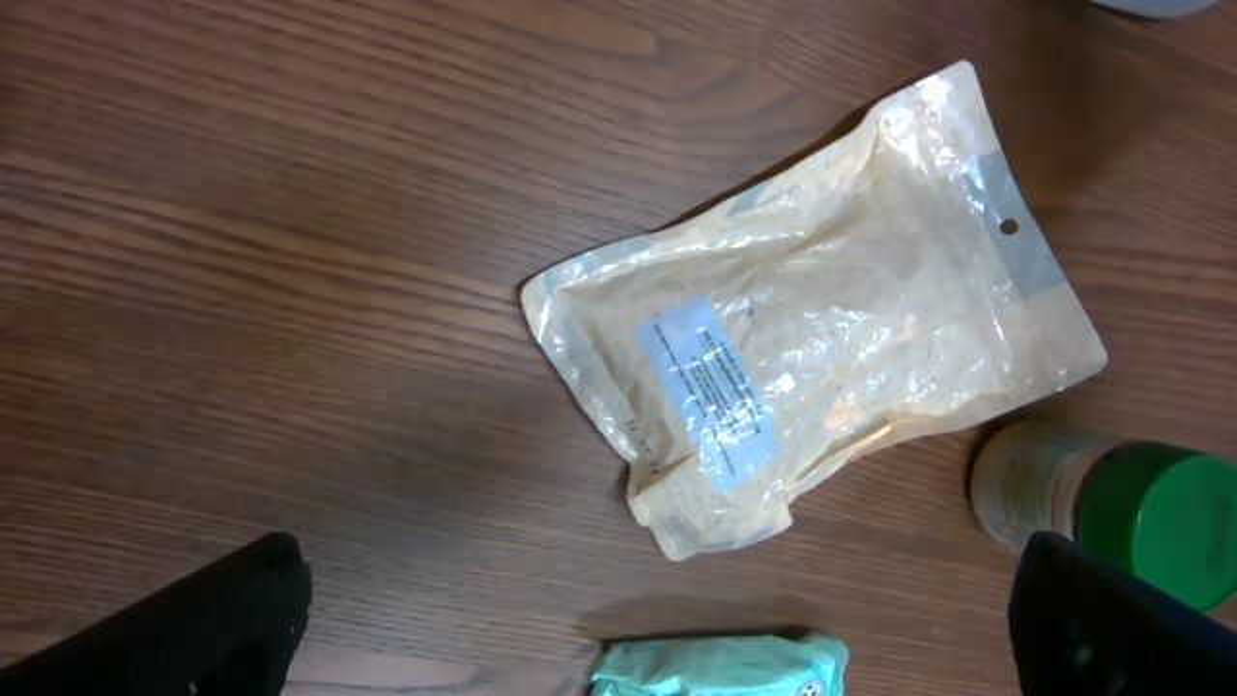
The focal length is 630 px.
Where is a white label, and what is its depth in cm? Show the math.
Pixel: (710, 393)
Opposite edges: (671, 311), (754, 473)
Span in pixels = √((754 − 671)² + (473 − 311)²) = 182 px
True span ≈ 7.5 cm
Distance from the camera = focal length × true span ÷ span in pixels = 630 × 7.5 ÷ 182 = 26.0 cm
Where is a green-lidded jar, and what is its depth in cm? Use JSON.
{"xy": [1133, 522], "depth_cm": 24.3}
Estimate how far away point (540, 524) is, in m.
0.27
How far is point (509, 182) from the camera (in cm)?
26.2
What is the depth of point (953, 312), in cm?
27.7
